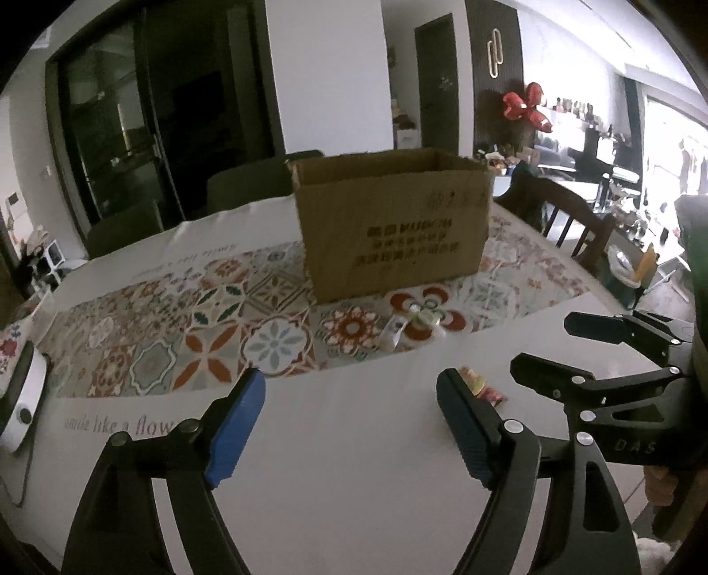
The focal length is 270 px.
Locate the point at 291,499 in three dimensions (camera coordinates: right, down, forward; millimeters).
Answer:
(-46, 155, 168)

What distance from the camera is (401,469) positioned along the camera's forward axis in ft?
0.596

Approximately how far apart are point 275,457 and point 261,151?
1560mm

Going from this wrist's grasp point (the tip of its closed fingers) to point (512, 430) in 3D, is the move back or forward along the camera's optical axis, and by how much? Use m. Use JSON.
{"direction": "back", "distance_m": 0.065}

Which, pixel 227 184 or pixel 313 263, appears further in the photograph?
pixel 227 184

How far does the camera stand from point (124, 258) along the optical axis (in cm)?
57.0

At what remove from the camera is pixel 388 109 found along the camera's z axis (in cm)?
120.2

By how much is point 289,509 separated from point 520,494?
0.614 feet

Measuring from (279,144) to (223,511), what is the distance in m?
1.467

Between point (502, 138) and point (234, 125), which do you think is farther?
point (502, 138)

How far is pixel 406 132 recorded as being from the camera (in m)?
3.006

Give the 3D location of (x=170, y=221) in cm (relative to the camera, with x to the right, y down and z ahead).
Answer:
(-114.5, -50.2, 140.3)

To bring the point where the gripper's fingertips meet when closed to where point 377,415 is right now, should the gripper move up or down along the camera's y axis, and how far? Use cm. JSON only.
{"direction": "down", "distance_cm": 6.5}

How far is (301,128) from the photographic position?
46.54 inches

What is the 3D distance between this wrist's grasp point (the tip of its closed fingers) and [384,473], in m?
0.115

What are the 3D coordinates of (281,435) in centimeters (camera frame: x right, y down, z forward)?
(-6.0, 11.8, 21.2)

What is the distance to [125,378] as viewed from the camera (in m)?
0.262

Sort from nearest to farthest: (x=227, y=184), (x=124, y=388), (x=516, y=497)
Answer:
1. (x=516, y=497)
2. (x=124, y=388)
3. (x=227, y=184)

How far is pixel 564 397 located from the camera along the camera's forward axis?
89mm

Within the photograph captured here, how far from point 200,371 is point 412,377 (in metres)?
0.231

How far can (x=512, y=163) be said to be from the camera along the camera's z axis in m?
1.902

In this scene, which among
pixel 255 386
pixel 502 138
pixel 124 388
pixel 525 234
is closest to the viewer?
pixel 255 386

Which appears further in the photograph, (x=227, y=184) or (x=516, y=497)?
(x=227, y=184)

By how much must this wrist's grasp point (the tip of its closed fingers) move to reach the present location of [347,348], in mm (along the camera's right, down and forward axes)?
(-4, 16, 152)

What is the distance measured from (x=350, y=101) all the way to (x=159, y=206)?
128.8 centimetres

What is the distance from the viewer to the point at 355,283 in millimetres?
325

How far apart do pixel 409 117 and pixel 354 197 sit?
3.805m
